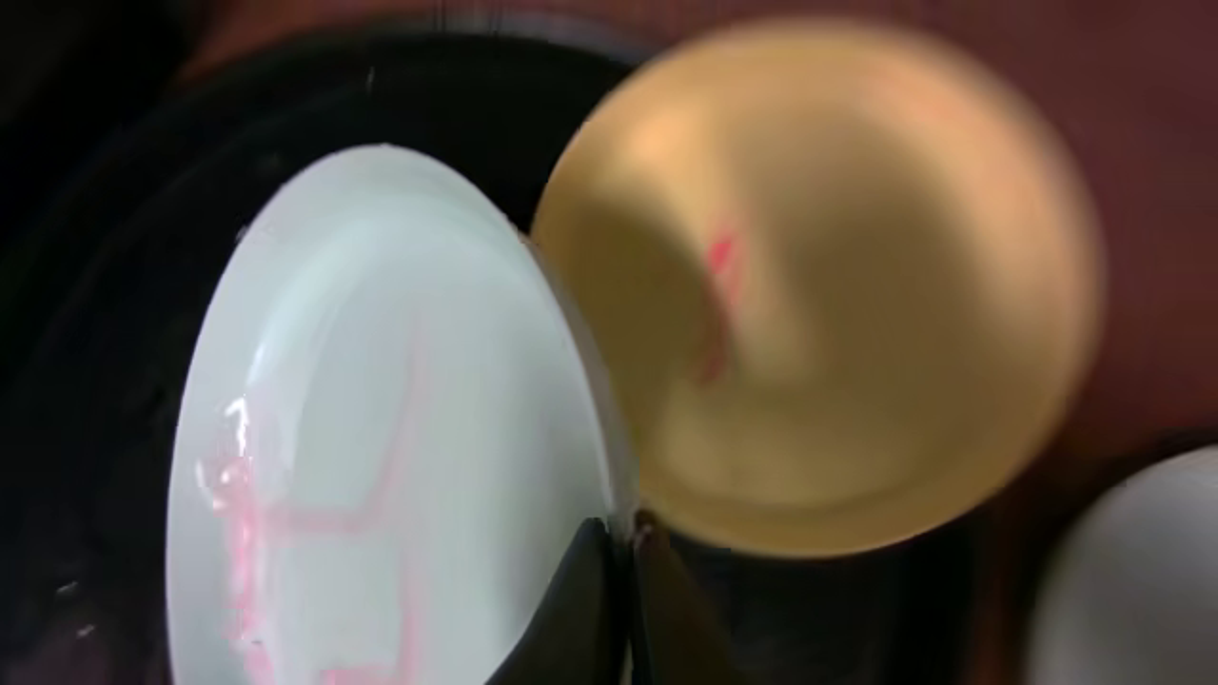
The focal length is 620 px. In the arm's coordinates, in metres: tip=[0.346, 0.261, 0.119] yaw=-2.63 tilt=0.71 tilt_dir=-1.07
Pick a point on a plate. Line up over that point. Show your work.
Plate: pixel (383, 478)
Going straight down, the gripper lands at: (600, 541)
Error right in the image ≈ -0.043 m
Error up in the image ≈ 0.015 m
Image right, in the arm's axes = (cos(yaw), sin(yaw)) = (cos(-2.63), sin(-2.63)) = (-0.872, -0.490)
Image up, in the arm's axes = (-sin(yaw), cos(yaw)) = (0.490, -0.872)
Move = error right × image right + error up × image up = -0.043 × (-0.872, -0.490) + 0.015 × (0.490, -0.872) = (0.045, 0.008) m
New position = tip + move = (0.346, 0.261) + (0.045, 0.008) = (0.391, 0.269) m
Distance to move = √(0.045² + 0.008²) = 0.046 m
Lined up before the move (within 0.02 m)? 0.046 ≥ 0.02, so no
